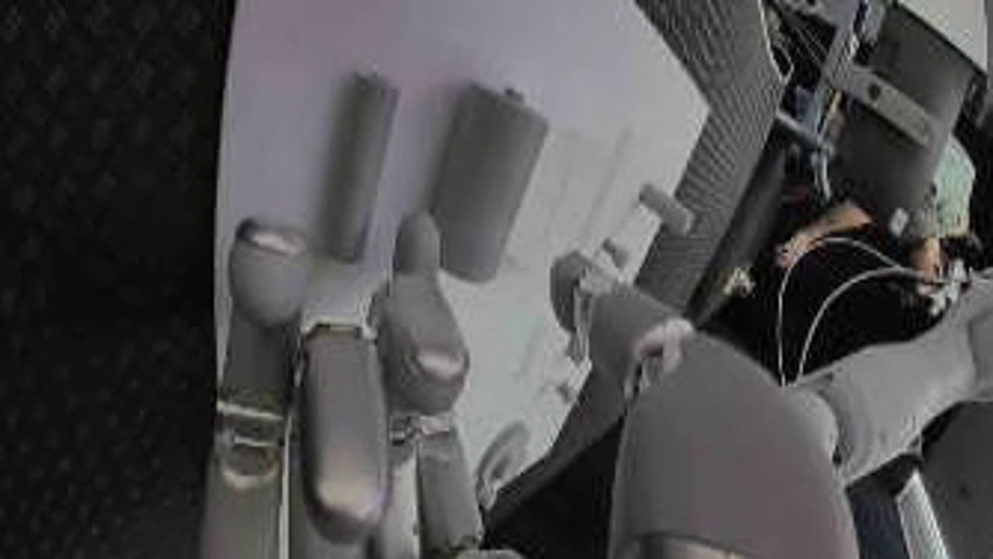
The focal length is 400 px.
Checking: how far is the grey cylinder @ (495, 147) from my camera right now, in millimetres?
around 138 millimetres
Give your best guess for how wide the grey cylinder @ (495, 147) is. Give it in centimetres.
around 3.2 centimetres
